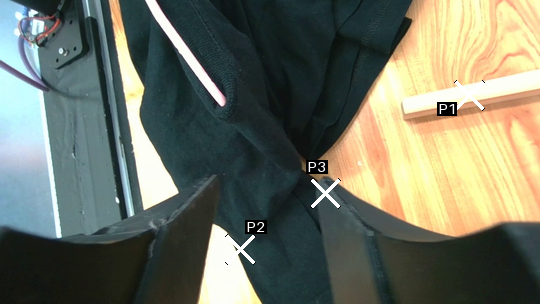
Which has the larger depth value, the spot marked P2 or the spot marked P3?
The spot marked P2

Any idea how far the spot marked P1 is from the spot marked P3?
13.4 centimetres

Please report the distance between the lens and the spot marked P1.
17.9 centimetres

